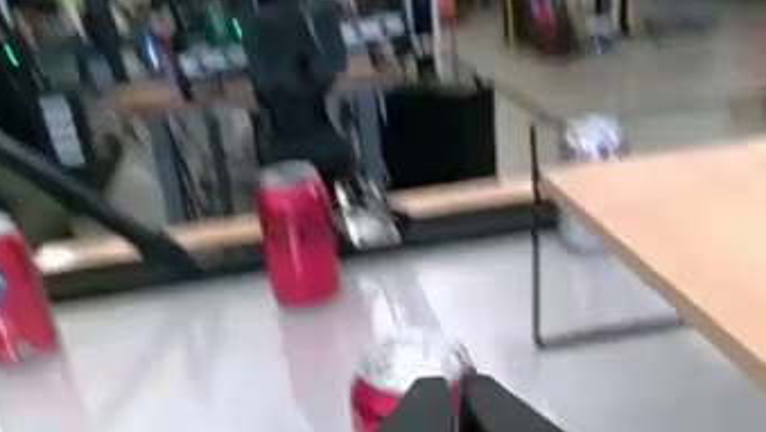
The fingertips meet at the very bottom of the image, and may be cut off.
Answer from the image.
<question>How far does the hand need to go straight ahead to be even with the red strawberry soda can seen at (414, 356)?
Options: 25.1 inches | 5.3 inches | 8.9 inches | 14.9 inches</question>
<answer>8.9 inches</answer>
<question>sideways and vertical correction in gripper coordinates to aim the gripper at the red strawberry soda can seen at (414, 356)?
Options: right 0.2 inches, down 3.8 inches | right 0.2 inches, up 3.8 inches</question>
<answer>right 0.2 inches, down 3.8 inches</answer>
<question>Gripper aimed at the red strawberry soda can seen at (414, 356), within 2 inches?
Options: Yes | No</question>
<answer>No</answer>
